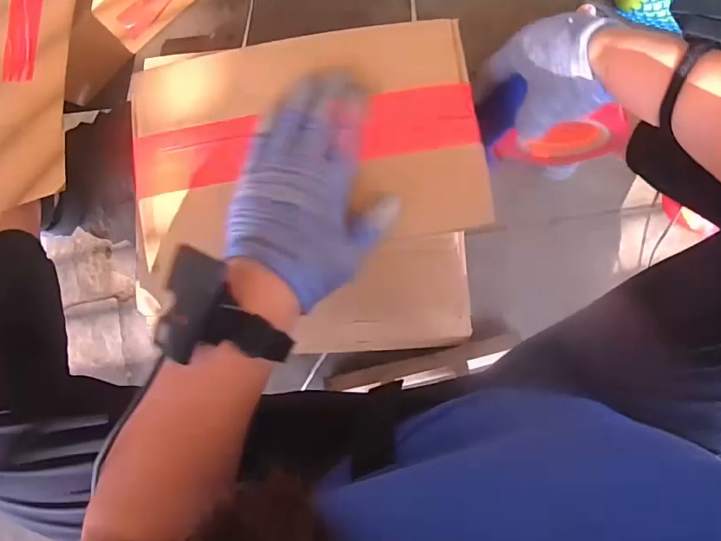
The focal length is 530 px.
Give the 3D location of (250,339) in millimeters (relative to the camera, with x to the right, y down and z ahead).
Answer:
(-74, 45, 345)

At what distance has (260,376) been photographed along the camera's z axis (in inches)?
14.08

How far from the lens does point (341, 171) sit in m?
0.384

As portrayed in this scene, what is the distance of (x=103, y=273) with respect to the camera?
2.446 ft

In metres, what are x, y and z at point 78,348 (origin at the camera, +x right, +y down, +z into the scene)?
(-0.460, 0.125, 0.757)

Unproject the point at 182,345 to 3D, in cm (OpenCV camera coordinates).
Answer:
(-11.3, 4.6, 31.6)

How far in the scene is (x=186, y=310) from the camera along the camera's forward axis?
0.319m

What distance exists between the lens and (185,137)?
40.6 cm

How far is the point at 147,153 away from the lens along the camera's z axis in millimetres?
410

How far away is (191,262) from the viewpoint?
32.3 cm

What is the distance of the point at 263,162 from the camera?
0.382 meters

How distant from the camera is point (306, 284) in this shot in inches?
14.56
